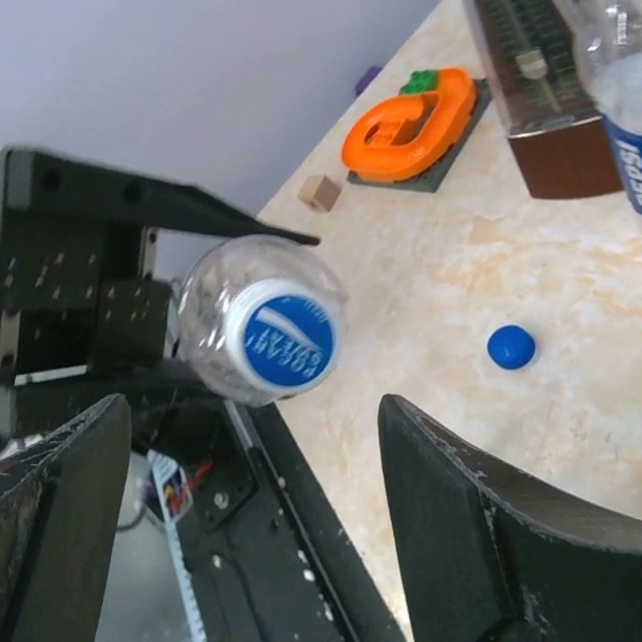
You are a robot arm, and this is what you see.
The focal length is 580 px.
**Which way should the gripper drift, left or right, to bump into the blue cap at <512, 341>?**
right

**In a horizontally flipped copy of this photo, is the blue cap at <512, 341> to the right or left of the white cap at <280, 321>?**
left

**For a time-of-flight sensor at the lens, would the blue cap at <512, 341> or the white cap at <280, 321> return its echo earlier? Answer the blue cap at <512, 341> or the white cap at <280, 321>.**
the white cap

